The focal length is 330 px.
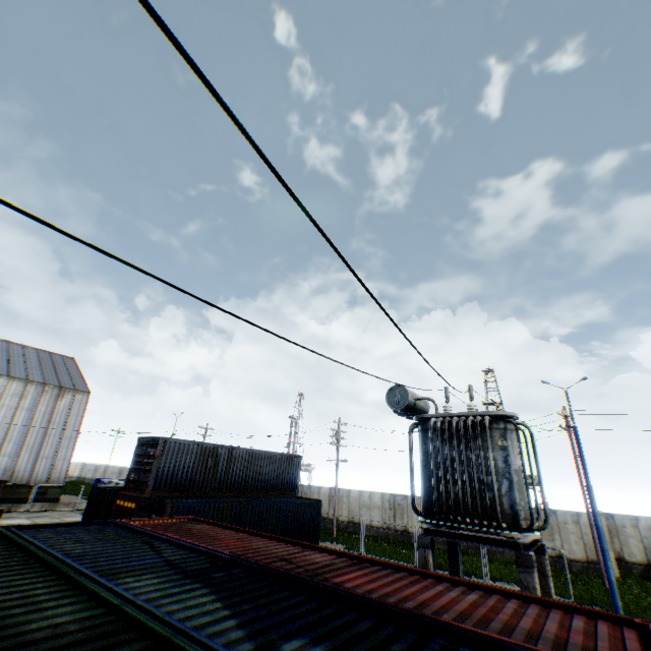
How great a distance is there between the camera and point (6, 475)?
29281 millimetres

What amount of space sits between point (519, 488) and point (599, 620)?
3119 mm

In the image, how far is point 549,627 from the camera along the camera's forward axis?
15.3 feet

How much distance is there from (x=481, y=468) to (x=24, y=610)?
8.51m

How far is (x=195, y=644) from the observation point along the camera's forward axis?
341cm

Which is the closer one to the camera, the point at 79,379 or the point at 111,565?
the point at 111,565

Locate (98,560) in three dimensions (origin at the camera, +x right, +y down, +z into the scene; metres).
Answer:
(-4.29, 4.45, 6.14)

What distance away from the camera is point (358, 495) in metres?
31.7

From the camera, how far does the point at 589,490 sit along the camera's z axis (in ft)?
50.5

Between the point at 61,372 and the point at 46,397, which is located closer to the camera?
the point at 46,397

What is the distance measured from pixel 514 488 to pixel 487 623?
4.04 m

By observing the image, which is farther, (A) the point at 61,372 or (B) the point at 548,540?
(A) the point at 61,372

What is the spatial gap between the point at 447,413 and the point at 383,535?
25.4 meters

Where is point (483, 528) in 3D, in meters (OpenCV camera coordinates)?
(3.84, 4.92, 7.89)

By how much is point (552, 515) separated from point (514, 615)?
23773 mm

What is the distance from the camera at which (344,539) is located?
26.4m

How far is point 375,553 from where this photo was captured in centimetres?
2181

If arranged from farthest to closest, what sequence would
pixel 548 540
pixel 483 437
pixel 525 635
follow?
pixel 548 540, pixel 483 437, pixel 525 635

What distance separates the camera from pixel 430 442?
893 centimetres

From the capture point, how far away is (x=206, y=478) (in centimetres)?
1997

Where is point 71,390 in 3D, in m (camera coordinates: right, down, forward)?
(-28.04, 7.14, 35.97)

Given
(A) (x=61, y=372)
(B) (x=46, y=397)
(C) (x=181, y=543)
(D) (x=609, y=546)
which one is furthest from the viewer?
(A) (x=61, y=372)

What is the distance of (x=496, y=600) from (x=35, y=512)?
125ft
